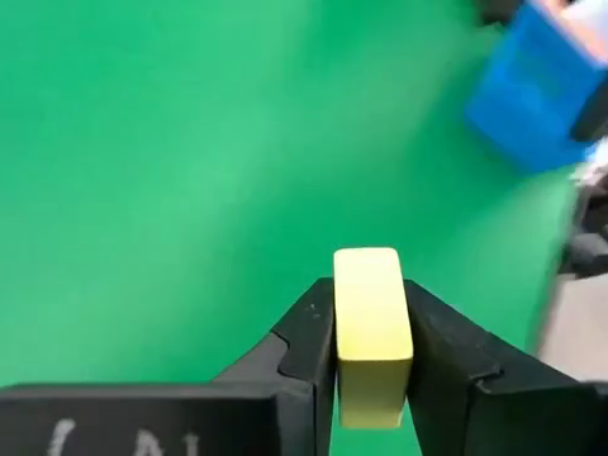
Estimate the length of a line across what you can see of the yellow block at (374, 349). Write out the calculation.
Real size ≈ 4.3 cm
Opposite edges: (368, 247), (379, 428)
Size in pixels = √((379 - 368)² + (428 - 247)²) = 181 px
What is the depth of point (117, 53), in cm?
25.0
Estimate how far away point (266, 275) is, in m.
0.245
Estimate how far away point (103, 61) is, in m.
0.244
